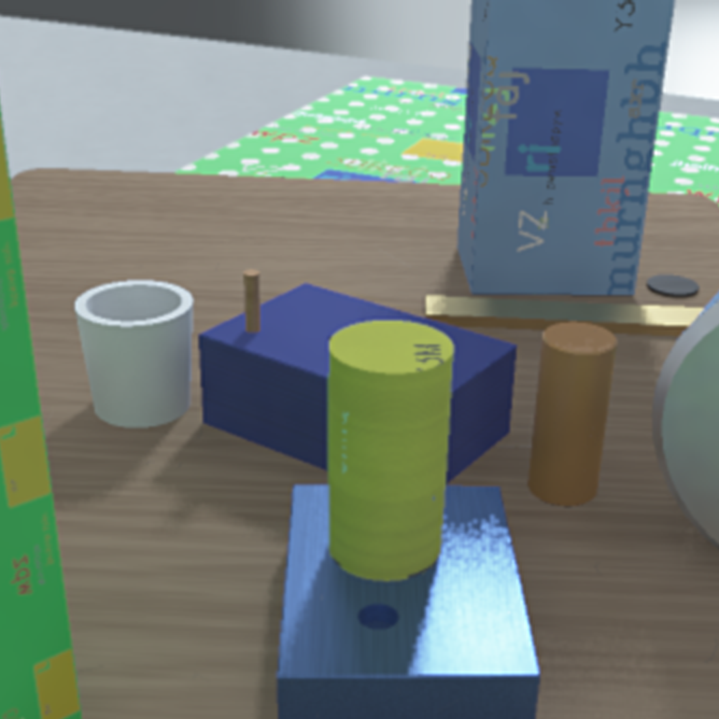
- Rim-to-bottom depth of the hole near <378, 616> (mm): 5mm
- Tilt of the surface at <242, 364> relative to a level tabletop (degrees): 90 deg
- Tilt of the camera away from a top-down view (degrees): 64 deg
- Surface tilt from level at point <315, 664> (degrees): 1 deg
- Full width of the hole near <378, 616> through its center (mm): 9mm
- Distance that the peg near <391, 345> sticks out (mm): 53mm
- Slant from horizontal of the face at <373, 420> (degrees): 90 deg
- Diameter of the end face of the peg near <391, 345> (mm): 27mm
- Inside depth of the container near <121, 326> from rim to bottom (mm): 28mm
